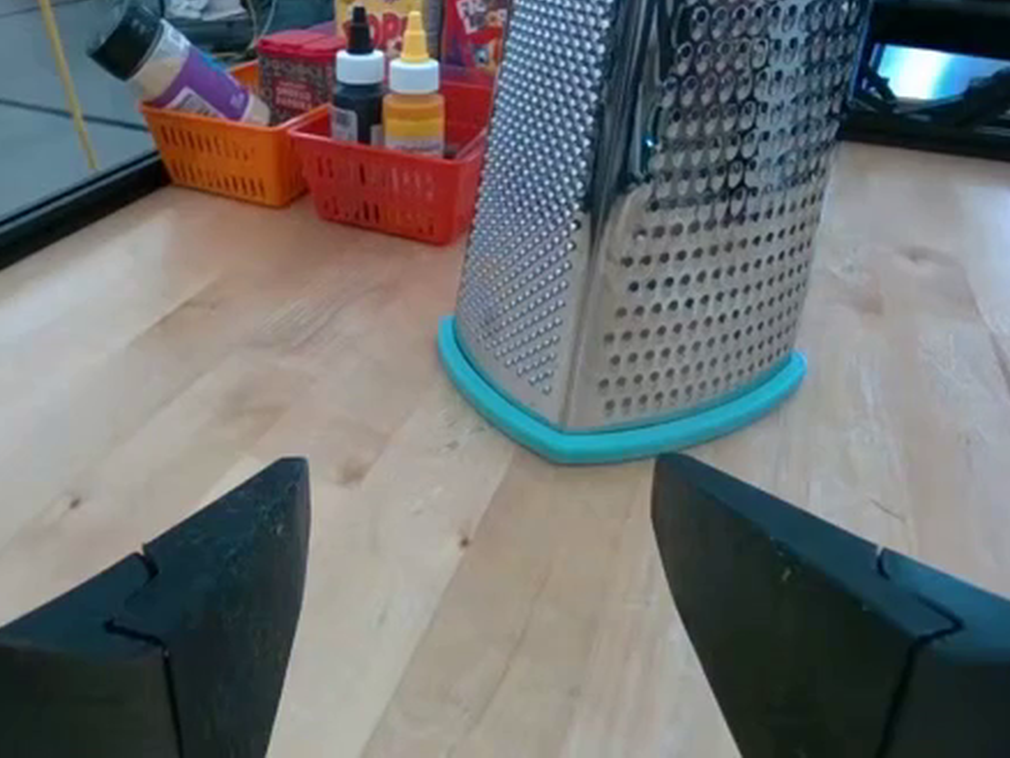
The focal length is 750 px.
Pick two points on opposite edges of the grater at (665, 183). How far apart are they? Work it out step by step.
Physical size ≈ 12.8 cm
Opposite edges: (487, 146), (817, 215)
Size in the image = sqrt((817 - 487)^2 + (215 - 146)^2) = 337 px
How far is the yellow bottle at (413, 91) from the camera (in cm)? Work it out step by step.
Physical size ≈ 7.4 cm
Opposite edges: (413, 12), (413, 150)
Size in the image = 150 - 12 = 138 px
Depth = focal length * physical size / size in the image = 750 * 7.4 / 138 = 40.2 cm
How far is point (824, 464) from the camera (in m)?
0.287
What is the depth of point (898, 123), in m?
0.602
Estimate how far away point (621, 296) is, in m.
0.260
